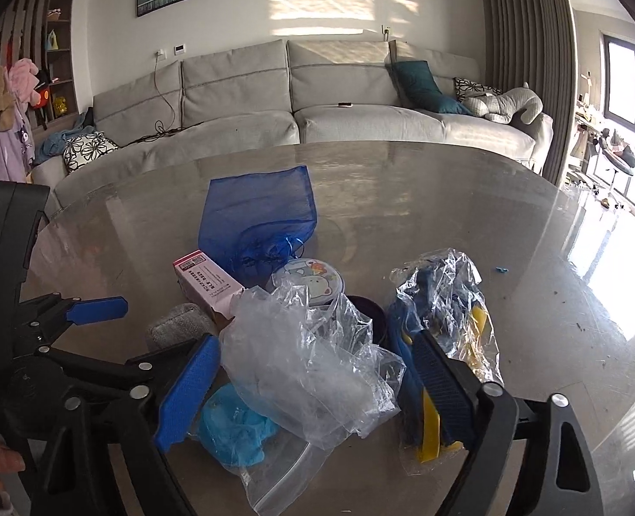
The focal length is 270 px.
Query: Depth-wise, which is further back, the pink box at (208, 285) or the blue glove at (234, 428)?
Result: the pink box
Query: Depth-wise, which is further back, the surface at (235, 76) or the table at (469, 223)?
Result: the surface at (235, 76)
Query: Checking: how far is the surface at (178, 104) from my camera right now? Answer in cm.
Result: 142.7 cm
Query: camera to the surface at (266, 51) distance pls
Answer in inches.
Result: 55.0 in
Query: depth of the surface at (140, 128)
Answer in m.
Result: 1.419 m
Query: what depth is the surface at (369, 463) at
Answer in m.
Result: 0.108 m
